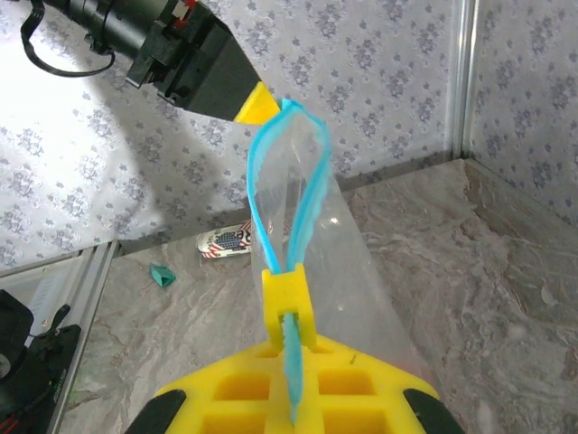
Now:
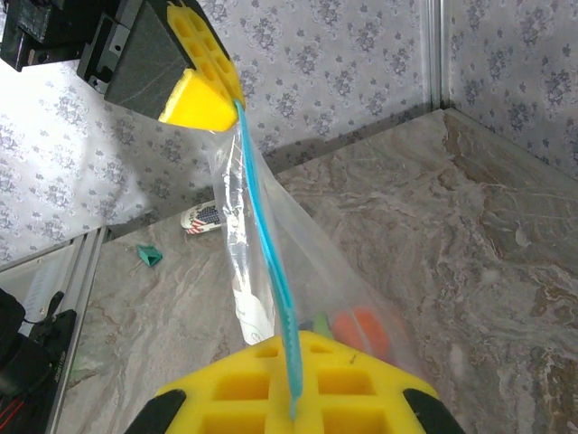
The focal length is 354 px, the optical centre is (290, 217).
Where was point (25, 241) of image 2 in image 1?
[33, 248]
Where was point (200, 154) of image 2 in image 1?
[222, 178]
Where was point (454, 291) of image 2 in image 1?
[480, 345]
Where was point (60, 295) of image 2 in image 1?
[67, 308]
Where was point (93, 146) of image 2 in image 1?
[118, 160]
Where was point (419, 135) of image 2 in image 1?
[440, 182]
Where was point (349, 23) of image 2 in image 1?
[381, 69]
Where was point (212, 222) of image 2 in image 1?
[230, 249]
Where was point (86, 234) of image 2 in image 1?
[96, 247]
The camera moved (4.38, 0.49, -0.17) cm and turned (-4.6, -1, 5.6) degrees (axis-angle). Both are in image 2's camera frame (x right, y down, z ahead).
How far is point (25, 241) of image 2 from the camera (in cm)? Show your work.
Same point in image 1: (33, 248)
Lens distortion: small
With the camera's turn undone = (33, 248) rotated by (4.6, 1, -5.6) degrees = (47, 243)
Disparity in x = 47 - 25 = 22 px
Pixels from centre = 47 - 290 = -243 px
Depth = (focal length × move right - pixels from centre × move ahead) / disparity = (354 × 4.38 - (-243) × (-0.17)) / 22 = (1550.52 - 41.31) / 22 = 1509.21 / 22 = 68.6 cm
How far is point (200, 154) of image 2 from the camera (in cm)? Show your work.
Same point in image 1: (222, 178)
Lens distortion: small
With the camera's turn undone = (222, 178) rotated by (4.6, 1, -5.6) degrees = (223, 156)
Disparity in x = 223 - 200 = 23 px
Pixels from centre = 223 - 290 = -67 px
Depth = (focal length × move right - pixels from centre × move ahead) / disparity = (354 × 4.38 - (-67) × (-0.17)) / 23 = (1550.52 - 11.39) / 23 = 1539.13 / 23 = 66.9 cm
